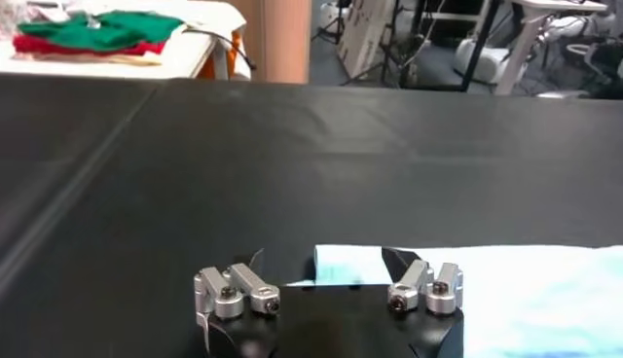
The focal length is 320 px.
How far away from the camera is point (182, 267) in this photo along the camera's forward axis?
0.934 ft

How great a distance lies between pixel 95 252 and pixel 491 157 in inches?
19.30

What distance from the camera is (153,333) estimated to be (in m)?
0.24

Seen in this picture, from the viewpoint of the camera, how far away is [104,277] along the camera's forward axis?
27.3 centimetres

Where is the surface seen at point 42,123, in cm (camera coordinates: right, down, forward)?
(-41.8, -9.0, 48.6)

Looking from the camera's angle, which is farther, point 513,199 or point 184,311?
point 513,199

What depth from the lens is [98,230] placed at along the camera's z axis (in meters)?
0.32

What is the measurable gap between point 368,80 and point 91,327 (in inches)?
96.89

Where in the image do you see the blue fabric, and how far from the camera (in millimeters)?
(477,293), 258 millimeters

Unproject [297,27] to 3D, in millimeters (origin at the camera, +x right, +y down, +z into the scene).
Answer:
(-73, -661, 1366)

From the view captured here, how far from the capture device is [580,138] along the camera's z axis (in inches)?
19.70

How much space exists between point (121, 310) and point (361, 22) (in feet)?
8.23

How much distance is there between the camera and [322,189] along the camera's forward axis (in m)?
0.38

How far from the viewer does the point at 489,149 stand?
0.47 meters

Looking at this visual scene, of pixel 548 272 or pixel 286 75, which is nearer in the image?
pixel 548 272

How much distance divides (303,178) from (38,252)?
27.2cm

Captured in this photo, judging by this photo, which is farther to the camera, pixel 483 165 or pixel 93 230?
pixel 483 165

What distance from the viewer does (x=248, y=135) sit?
47.5 cm
